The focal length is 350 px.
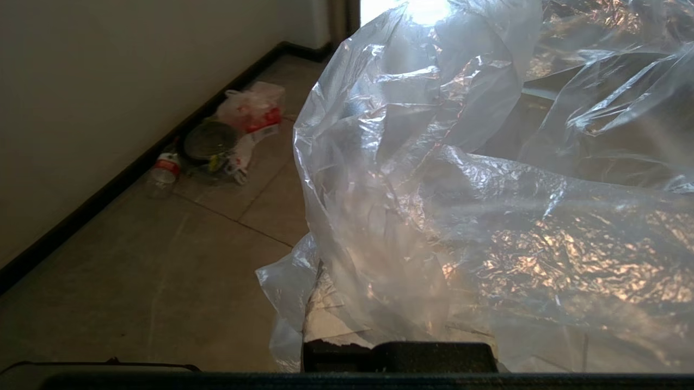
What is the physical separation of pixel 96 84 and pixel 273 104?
462 millimetres

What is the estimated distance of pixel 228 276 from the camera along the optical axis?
0.795 m

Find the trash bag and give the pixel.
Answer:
(487,227)

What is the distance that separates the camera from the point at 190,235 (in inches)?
34.21

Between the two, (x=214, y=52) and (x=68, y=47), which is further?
(x=214, y=52)

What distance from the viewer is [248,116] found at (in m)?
1.086

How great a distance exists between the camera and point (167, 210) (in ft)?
3.027

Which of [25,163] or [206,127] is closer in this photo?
[25,163]

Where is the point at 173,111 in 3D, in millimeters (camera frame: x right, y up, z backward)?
(-548, 264, -1111)

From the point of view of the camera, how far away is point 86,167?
0.921m

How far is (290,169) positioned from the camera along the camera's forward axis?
3.288 ft

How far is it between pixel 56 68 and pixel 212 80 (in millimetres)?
460

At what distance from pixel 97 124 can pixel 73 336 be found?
1.708 ft

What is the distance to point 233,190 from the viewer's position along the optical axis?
961 mm

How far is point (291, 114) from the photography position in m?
1.172

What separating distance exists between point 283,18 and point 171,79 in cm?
55.5

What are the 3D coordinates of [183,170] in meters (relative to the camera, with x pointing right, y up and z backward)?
(-0.475, 0.071, -1.020)

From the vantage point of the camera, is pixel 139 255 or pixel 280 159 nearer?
pixel 139 255
